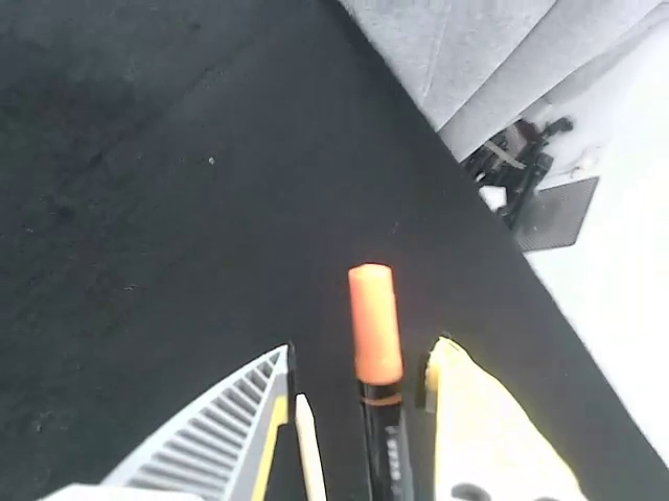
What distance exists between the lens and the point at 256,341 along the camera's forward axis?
30.8 centimetres

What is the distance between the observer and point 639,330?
828 millimetres

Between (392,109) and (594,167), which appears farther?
(594,167)

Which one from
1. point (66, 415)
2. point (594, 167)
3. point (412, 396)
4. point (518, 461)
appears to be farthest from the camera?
point (594, 167)

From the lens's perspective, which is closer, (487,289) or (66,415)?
(66,415)

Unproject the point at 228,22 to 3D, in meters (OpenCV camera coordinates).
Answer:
(-0.064, -0.150, 0.320)

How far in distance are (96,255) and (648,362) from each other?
33.78 inches

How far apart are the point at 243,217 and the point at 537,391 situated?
13.53 inches

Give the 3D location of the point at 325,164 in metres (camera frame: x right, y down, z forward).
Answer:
(0.002, -0.061, 0.353)

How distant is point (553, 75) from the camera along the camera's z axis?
1.270 feet

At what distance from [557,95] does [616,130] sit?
0.786 meters

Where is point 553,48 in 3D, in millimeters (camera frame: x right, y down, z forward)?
(171, -147, 356)

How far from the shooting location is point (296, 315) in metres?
0.327

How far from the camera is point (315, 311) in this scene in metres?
0.335

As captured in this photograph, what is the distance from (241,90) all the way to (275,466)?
0.248 meters

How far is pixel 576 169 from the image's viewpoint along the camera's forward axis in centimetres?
122.0

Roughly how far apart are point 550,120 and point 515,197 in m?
0.302

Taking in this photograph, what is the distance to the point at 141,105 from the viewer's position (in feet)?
0.929

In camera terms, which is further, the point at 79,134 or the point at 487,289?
the point at 487,289

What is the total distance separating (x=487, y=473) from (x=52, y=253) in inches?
9.54

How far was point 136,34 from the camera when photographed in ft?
0.935

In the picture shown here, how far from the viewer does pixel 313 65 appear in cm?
35.5

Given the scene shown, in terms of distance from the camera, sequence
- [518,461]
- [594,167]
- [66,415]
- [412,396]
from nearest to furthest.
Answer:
[518,461]
[66,415]
[412,396]
[594,167]
